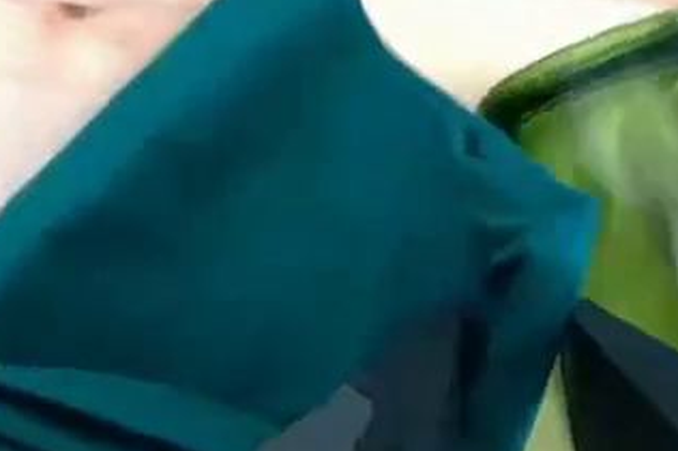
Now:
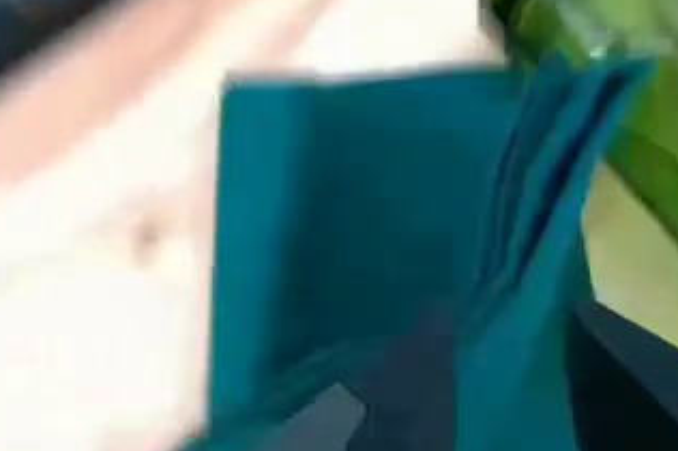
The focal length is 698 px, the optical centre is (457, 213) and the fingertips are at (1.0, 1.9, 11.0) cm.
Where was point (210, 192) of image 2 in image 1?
[176, 24]
